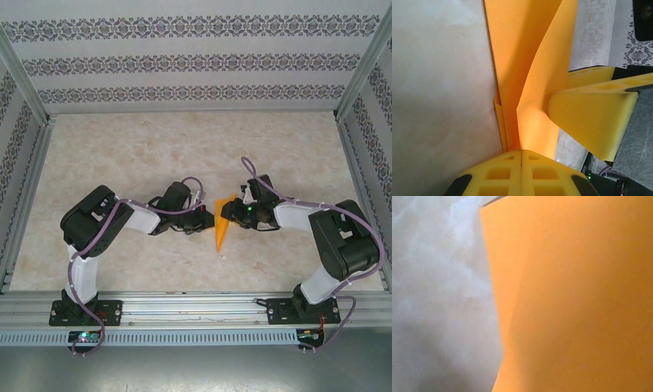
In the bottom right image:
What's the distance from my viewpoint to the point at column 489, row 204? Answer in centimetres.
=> Around 11.1 cm.
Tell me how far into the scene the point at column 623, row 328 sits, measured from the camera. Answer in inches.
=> Depth: 2.8 in.
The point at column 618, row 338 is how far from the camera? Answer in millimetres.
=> Somewhere near 71 mm.
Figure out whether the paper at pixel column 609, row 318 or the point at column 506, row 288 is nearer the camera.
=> That's the paper at pixel column 609, row 318.
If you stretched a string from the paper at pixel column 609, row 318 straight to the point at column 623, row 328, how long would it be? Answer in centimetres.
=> 0.3 cm or so.
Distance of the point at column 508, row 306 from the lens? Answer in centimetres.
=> It's 10.9 cm away.
